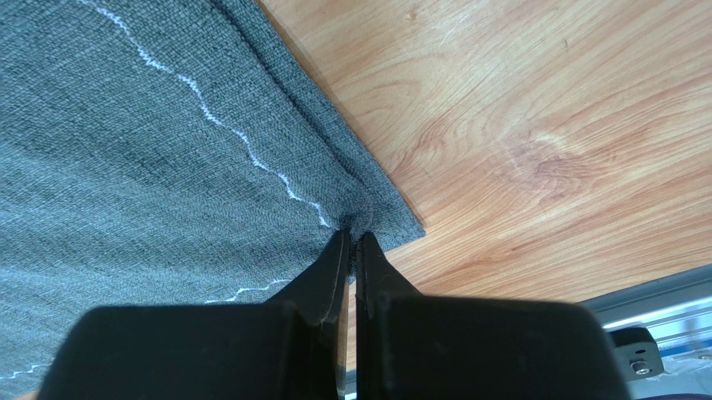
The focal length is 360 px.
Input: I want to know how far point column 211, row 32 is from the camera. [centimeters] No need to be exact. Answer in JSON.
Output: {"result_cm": 10}
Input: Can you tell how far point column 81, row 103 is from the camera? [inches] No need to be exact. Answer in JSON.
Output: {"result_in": 5}
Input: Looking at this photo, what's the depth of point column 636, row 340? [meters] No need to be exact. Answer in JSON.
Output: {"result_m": 0.22}
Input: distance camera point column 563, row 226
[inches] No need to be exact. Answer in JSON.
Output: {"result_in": 6}
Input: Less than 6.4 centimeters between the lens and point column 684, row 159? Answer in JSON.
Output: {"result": false}
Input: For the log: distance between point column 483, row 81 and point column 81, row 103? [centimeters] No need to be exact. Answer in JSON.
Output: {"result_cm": 13}
